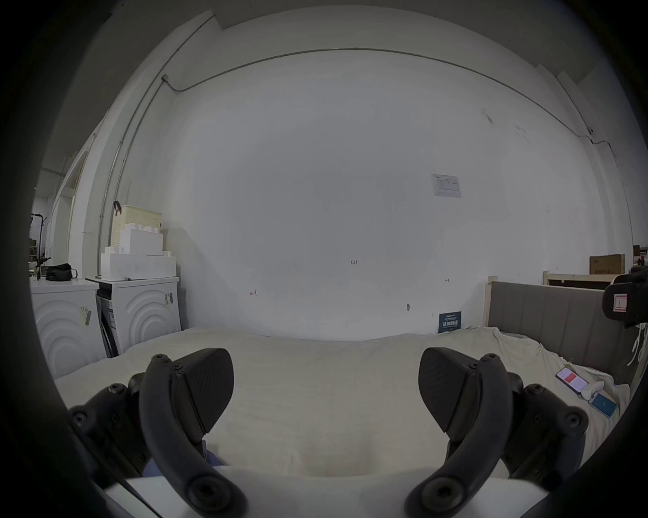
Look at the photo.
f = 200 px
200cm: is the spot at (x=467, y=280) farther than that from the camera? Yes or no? no
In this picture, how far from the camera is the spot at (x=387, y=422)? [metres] Its depth is about 0.387m.
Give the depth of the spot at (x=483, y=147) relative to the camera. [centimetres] I'd say 105.6cm.
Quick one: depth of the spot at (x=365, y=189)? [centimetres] The camera is 115.5cm from the spot at (x=365, y=189).
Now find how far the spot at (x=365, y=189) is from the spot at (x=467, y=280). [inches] Around 35.7in, point to point.
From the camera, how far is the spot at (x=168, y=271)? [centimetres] About 109.1cm.
